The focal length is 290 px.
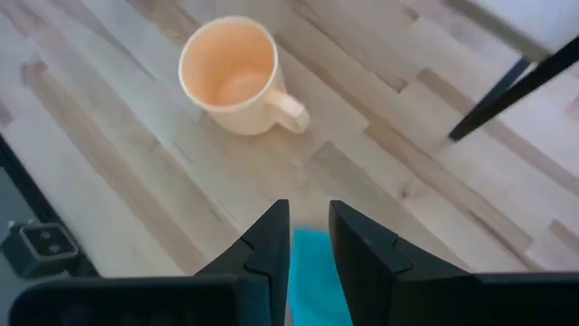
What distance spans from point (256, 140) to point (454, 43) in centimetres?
23.9

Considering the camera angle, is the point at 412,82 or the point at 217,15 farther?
the point at 217,15

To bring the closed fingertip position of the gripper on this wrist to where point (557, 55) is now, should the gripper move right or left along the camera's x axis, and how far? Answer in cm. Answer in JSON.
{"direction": "right", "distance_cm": 12.9}

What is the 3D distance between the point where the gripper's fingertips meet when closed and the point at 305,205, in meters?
0.193

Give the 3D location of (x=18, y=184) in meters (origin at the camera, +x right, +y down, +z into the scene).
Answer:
(-0.322, 0.027, 0.348)

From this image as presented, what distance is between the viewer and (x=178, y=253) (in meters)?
0.307

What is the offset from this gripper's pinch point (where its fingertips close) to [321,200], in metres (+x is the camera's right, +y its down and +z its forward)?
(0.023, 0.020, 0.190)

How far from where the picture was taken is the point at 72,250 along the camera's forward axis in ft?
0.995

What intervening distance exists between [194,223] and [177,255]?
1.45 inches

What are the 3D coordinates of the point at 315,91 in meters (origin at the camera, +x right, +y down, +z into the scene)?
(0.030, -0.078, 0.325)

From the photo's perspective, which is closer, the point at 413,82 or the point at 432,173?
the point at 432,173

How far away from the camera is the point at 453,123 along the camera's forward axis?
0.299 meters

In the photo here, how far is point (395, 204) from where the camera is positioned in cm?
28.9

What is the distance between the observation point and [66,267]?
0.298 m

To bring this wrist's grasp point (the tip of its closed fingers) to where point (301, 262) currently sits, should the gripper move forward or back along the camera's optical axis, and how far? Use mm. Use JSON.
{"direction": "forward", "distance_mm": 174}

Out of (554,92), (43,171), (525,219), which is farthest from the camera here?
(43,171)

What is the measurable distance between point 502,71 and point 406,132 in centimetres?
11.9

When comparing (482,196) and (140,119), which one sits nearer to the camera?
(482,196)

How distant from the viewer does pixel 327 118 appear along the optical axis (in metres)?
0.317

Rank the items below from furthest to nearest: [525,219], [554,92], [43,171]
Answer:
[43,171] > [554,92] > [525,219]

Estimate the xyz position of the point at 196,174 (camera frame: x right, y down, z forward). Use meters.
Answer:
(-0.100, 0.013, 0.323)

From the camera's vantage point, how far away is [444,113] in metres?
0.302

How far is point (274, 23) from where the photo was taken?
0.350 meters

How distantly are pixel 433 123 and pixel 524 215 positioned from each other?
117mm

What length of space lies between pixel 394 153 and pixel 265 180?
13.6cm

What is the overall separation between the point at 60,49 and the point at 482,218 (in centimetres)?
53.5

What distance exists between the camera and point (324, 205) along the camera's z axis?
0.979 ft
